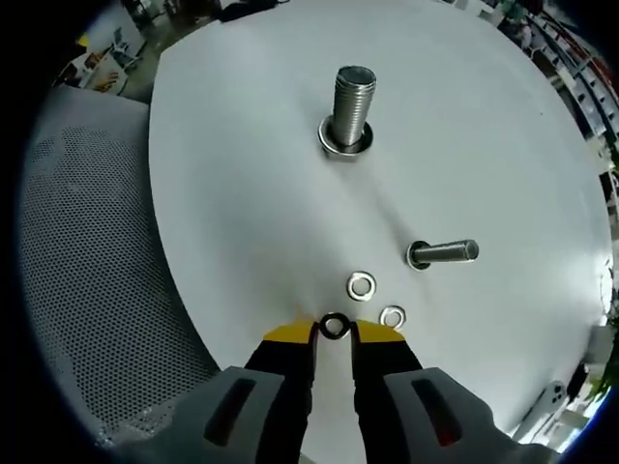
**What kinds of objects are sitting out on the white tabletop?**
There are metal bolts and small metal rings that look like washers or nuts.

**How far from the camera would you say point (295,231) is?**
around 13.1 cm

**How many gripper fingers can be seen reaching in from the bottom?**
There are two gripper fingers.

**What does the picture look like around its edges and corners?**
Dark and curved, like a fisheye view

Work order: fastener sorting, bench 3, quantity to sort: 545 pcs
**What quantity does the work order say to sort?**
545 pcs

**Compute the depth of point (216,101) in camera coordinates.**
around 14.7 cm

